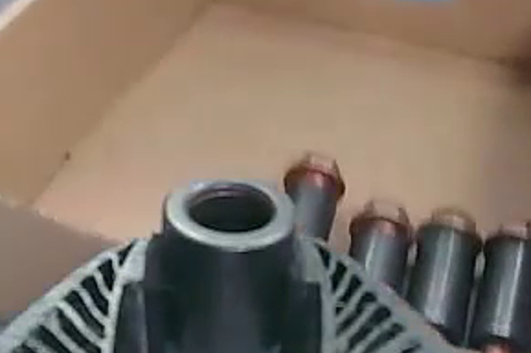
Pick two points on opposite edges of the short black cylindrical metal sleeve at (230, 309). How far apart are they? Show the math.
True size: about 1.8 cm
Endpoints: (160, 303), (284, 315)
Size in pixels = sqrt((284 - 160)^2 + (315 - 303)^2) = 125 px
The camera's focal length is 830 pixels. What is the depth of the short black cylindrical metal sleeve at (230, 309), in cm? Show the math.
Depth = focal length * true size / size in pixels = 830 * 1.8 / 125 = 12.0 cm
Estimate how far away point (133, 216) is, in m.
0.276
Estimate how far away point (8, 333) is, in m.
0.099
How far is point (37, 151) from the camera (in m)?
0.275
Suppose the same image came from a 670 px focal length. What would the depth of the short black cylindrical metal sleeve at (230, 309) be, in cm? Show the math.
Depth = focal length * true size / size in pixels = 670 * 1.8 / 125 = 9.6 cm
